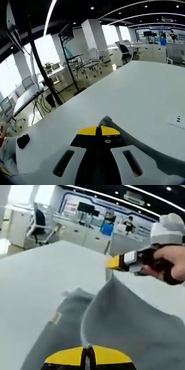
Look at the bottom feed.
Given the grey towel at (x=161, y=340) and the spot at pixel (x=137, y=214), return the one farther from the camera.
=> The spot at pixel (x=137, y=214)
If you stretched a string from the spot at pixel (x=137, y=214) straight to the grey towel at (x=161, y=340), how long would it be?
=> Around 18.8 feet
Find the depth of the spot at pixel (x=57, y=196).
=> Around 17.5 feet
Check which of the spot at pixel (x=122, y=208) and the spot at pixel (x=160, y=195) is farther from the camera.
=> The spot at pixel (x=122, y=208)
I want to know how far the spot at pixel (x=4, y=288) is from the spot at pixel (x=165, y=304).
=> Around 1.9 feet
